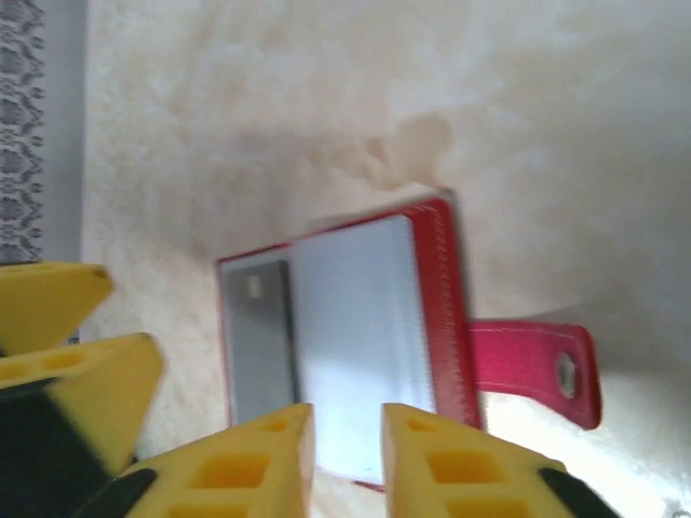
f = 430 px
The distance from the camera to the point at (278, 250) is 202 mm.
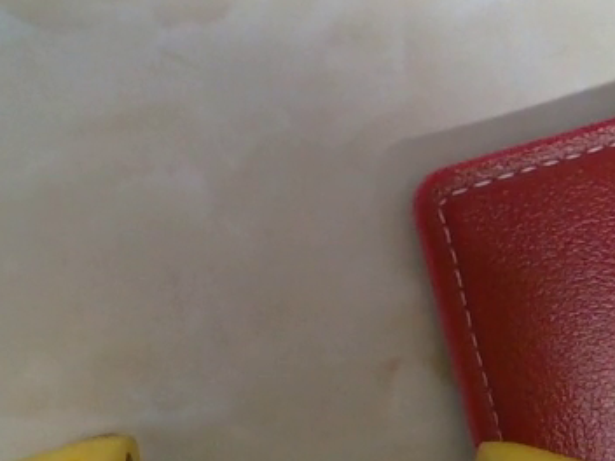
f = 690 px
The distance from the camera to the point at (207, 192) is 89 mm.
